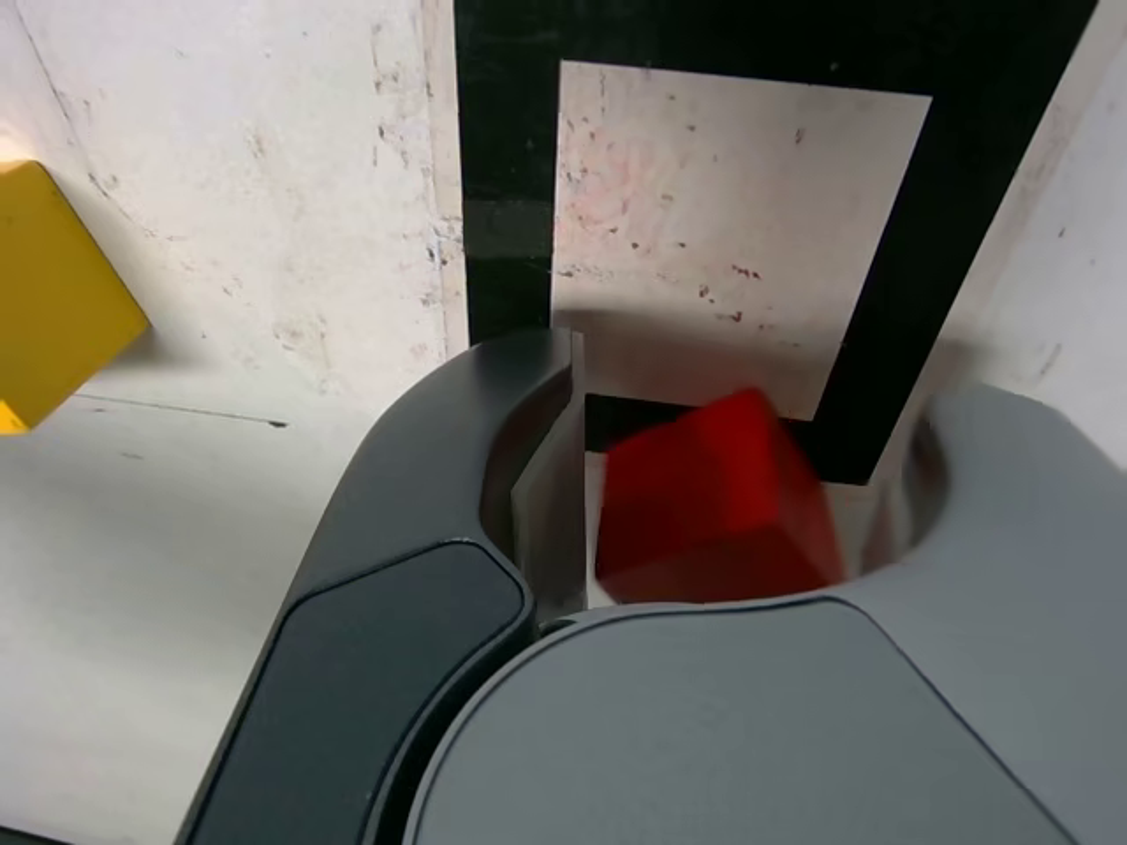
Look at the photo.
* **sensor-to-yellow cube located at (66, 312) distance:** 14.2 cm
